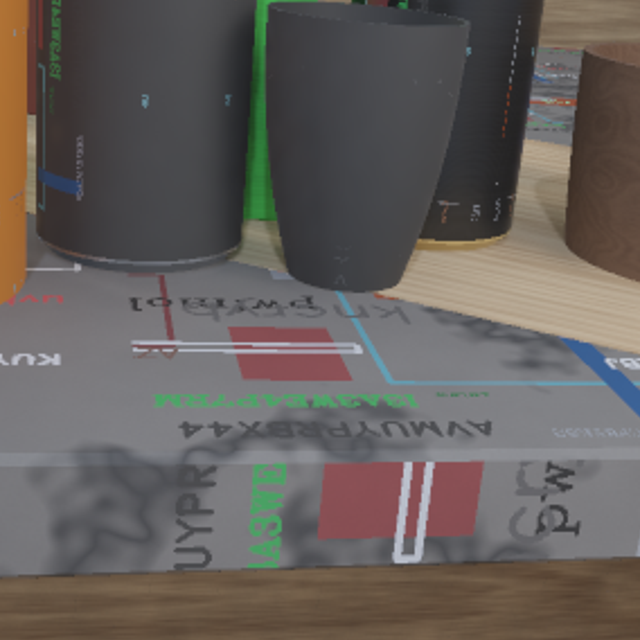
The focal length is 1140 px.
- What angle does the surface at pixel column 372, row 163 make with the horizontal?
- Around 82°.
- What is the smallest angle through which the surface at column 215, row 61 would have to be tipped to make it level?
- Around 90°.
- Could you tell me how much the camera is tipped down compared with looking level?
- Around 20°.
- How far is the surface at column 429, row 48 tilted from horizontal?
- Around 89°.
